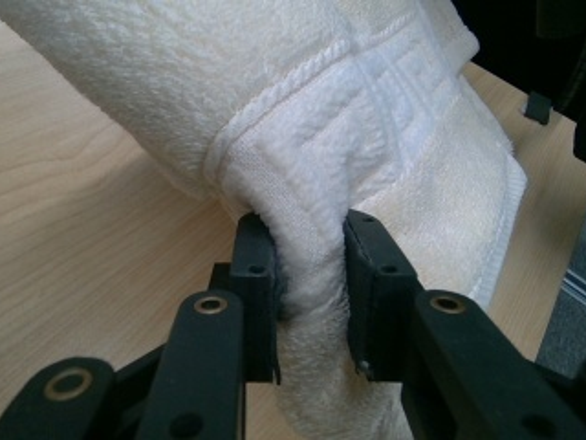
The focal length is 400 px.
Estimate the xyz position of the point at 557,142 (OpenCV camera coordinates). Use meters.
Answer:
(0.214, -0.063, 0.336)

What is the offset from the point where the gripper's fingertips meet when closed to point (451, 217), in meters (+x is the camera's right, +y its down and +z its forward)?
(0.055, -0.009, 0.032)

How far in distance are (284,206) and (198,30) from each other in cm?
4.2

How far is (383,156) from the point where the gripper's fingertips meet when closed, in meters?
0.04

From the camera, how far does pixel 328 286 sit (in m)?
0.09

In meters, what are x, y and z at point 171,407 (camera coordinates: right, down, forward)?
(-0.015, 0.023, 0.048)

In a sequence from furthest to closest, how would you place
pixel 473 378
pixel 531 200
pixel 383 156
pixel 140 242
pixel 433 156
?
pixel 531 200
pixel 140 242
pixel 433 156
pixel 383 156
pixel 473 378

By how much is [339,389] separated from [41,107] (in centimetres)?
23.1

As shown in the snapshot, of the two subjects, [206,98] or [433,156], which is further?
[433,156]

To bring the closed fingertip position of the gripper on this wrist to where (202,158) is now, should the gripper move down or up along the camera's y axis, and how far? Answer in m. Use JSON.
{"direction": "up", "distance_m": 0.022}

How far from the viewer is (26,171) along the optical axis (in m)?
0.20

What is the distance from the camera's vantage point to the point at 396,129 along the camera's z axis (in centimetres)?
12.8

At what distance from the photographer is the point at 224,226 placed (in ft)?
0.68

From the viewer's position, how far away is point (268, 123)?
9.0 centimetres

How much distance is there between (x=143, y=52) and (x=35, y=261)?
0.14m

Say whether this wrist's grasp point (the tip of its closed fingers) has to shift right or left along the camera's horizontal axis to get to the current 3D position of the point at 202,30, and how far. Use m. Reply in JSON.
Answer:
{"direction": "left", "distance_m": 0.021}

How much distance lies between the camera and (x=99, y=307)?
166mm

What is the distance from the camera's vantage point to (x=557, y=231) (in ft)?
0.88

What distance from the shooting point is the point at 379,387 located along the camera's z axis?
0.10 m

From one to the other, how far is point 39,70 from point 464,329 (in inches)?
11.07

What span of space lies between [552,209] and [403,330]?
255mm

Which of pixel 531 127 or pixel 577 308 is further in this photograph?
pixel 577 308

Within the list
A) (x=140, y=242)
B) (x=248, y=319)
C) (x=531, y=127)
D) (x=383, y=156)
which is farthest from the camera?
(x=531, y=127)

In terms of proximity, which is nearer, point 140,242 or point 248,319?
point 248,319

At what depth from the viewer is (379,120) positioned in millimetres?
115

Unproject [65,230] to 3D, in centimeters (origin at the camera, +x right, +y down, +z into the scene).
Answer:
(-10.9, 0.5, 18.3)

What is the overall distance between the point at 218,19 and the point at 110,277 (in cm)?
13.2
